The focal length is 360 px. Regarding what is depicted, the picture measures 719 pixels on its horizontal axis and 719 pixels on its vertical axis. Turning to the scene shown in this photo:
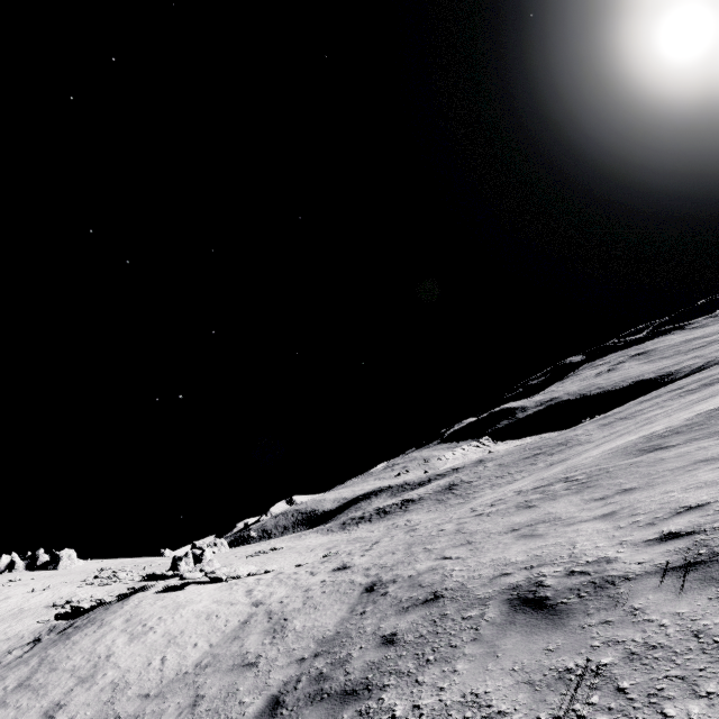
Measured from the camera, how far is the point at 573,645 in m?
3.20

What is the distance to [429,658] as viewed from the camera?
4324 millimetres

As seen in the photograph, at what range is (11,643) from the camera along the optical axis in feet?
62.3

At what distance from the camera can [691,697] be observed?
2.15 m

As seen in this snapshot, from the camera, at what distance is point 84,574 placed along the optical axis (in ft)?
158

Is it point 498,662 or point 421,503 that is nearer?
point 498,662

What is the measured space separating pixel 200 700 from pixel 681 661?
7793mm

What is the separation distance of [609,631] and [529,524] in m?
6.78

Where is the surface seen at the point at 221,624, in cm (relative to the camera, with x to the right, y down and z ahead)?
(-407, 782, 1062)

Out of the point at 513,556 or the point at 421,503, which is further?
the point at 421,503

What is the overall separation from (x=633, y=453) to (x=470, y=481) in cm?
4987

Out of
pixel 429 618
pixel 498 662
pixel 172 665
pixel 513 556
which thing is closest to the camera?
pixel 498 662

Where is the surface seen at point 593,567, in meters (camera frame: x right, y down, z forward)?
(2.92, 2.60, 4.48)

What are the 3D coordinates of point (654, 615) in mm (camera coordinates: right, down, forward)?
(2495, 2162, 3041)

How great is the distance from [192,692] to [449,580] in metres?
5.55

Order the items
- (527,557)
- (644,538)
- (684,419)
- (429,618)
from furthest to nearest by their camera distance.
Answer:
(684,419), (527,557), (429,618), (644,538)

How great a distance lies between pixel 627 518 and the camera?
6.18m

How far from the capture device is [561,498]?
1077 cm

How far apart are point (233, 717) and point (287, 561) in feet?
129

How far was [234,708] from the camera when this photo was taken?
579 centimetres

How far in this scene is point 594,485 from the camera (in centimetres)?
1056

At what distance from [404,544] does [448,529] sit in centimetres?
177

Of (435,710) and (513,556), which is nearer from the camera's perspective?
(435,710)
